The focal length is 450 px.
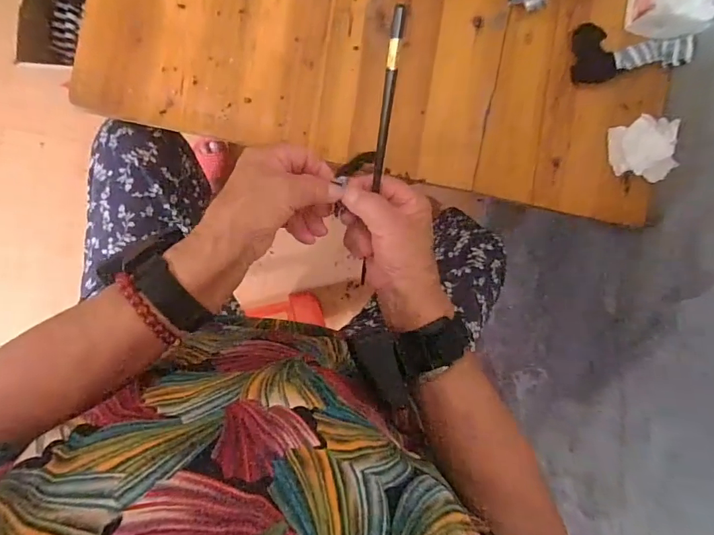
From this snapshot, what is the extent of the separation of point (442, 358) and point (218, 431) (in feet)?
0.605

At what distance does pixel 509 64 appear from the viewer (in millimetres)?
590

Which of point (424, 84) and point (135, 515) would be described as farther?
point (424, 84)

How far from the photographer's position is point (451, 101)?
576mm

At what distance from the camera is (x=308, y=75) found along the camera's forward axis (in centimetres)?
53.2

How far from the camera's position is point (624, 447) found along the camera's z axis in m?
0.617

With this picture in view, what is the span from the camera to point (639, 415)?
599 mm

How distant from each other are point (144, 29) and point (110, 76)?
0.065 meters

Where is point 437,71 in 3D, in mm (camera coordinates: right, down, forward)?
(101, -247, 568)

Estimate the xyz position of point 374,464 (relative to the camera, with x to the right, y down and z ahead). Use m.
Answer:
(0.010, 0.124, 0.281)

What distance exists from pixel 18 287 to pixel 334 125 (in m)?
0.823

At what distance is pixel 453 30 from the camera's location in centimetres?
57.3

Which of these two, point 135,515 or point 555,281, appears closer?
point 135,515

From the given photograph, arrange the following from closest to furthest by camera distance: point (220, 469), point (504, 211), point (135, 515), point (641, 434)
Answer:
point (135, 515) → point (220, 469) → point (641, 434) → point (504, 211)

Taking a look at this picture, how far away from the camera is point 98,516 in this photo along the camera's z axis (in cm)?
19.3

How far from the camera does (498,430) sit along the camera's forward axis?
1.187 feet

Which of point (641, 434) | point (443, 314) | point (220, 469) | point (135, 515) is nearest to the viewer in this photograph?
point (135, 515)

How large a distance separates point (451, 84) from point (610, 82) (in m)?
0.223

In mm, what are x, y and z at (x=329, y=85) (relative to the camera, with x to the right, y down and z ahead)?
(-34, -220, 539)

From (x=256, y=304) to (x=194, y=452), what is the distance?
0.778 metres

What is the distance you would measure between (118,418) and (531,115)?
0.580 metres

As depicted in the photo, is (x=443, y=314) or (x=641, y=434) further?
(x=641, y=434)

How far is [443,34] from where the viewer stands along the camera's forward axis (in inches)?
22.39
